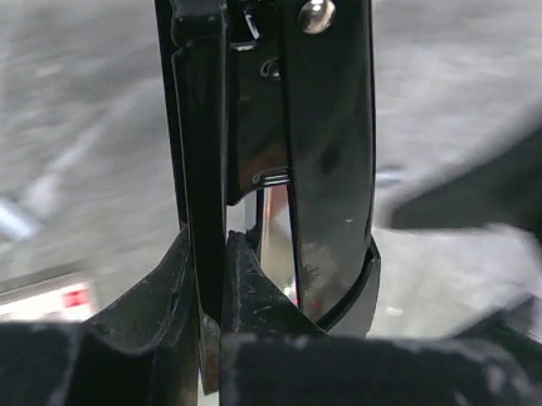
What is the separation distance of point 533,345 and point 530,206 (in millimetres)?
416

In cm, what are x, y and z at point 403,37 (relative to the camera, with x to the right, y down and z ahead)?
(9.8, -12.4, 36.7)

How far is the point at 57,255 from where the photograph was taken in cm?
25.6

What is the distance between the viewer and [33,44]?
0.217 metres

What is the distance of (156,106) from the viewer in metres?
0.264

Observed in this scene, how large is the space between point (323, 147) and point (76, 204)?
0.189 m

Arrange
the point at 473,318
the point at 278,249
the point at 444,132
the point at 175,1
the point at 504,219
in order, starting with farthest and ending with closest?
1. the point at 473,318
2. the point at 444,132
3. the point at 504,219
4. the point at 278,249
5. the point at 175,1

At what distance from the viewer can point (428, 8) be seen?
374mm

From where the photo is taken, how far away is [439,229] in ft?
0.703

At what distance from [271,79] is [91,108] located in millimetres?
180

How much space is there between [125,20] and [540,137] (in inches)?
7.65

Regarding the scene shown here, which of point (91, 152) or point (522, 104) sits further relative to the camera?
point (522, 104)

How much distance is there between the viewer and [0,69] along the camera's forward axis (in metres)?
0.212

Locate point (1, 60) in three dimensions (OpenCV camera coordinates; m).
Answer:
(-0.122, -0.064, 0.211)

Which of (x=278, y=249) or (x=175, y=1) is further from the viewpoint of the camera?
(x=278, y=249)

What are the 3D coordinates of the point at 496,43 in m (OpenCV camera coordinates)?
(0.199, -0.142, 0.442)

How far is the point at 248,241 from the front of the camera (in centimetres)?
13.3

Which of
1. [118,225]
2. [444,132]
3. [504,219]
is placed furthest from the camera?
[444,132]

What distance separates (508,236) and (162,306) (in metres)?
0.566

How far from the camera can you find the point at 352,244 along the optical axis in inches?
5.16

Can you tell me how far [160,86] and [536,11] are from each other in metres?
0.389

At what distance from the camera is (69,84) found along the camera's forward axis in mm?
233
